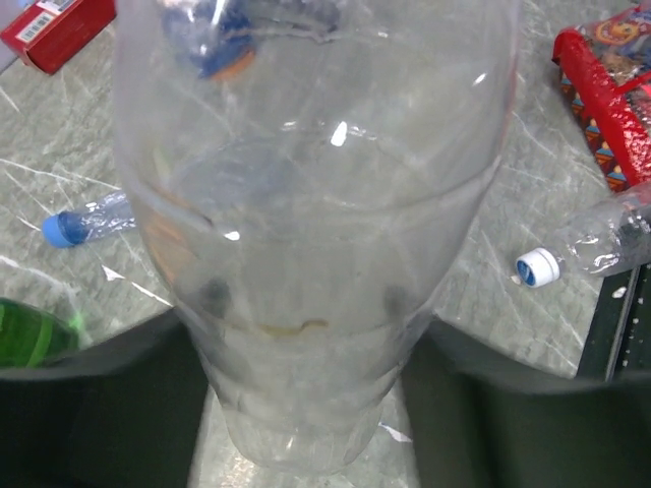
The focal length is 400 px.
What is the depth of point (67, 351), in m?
0.340
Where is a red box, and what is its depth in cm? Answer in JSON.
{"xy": [53, 29], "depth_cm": 45.4}
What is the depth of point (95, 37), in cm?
49.9
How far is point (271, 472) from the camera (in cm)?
31.7
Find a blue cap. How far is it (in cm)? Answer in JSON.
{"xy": [51, 228], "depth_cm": 36.6}
